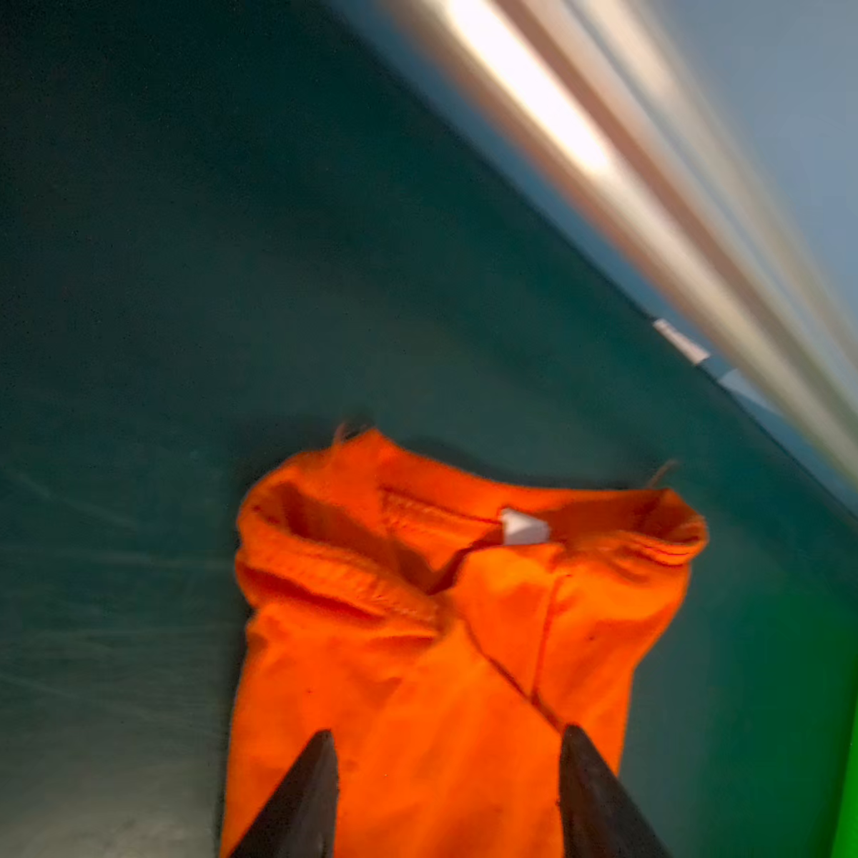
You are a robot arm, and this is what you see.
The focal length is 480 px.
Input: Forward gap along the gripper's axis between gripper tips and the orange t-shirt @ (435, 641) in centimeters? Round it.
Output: 6 centimeters
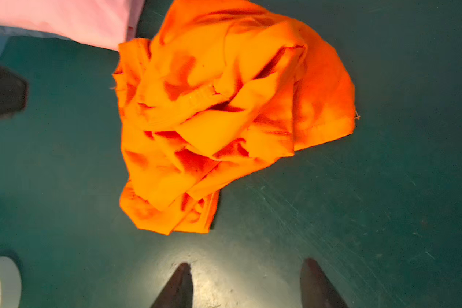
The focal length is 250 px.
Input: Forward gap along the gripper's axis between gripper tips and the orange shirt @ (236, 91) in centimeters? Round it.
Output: 12 centimeters
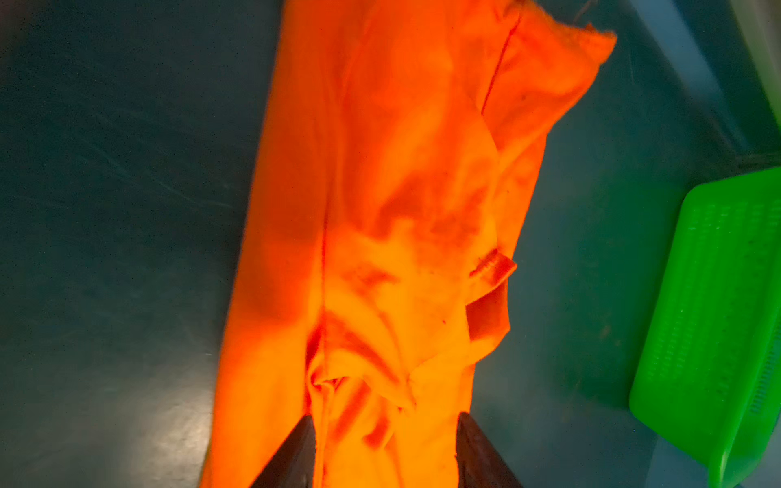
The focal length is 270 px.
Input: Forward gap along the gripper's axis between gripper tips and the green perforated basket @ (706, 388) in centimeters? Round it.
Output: 14 centimeters
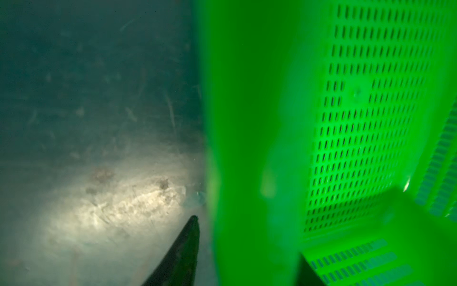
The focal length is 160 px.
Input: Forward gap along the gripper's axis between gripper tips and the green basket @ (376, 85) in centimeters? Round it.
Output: 8 centimeters
